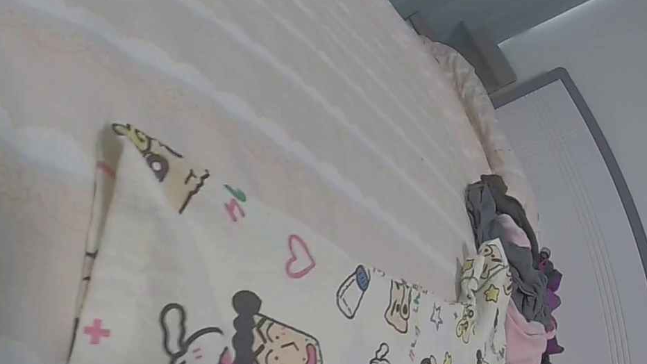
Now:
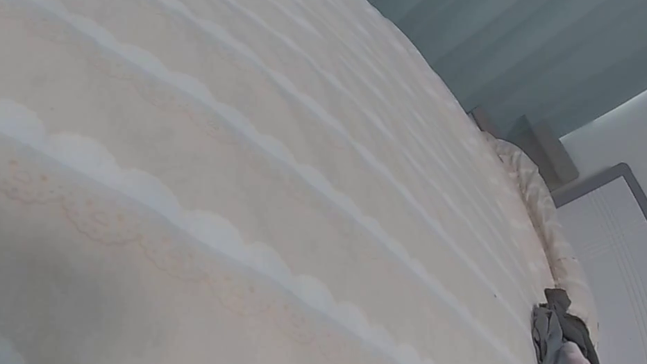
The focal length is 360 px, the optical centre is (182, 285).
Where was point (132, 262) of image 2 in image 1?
[84, 63]
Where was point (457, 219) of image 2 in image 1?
[380, 90]
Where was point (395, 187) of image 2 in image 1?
[313, 51]
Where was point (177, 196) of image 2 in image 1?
[115, 27]
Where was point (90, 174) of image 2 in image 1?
[45, 9]
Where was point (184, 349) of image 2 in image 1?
[129, 122]
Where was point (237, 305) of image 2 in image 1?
[170, 101]
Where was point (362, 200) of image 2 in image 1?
[280, 53]
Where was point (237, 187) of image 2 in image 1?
[164, 27]
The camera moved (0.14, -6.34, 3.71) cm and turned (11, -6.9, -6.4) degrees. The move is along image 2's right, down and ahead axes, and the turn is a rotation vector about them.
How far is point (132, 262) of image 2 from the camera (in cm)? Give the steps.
Match in image 1: (84, 63)
Lens distortion: too large to triangulate
Depth by eye ≈ 12.2 cm
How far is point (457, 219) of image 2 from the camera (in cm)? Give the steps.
Match in image 1: (380, 90)
Lens distortion: too large to triangulate
Depth by eye ≈ 35.1 cm
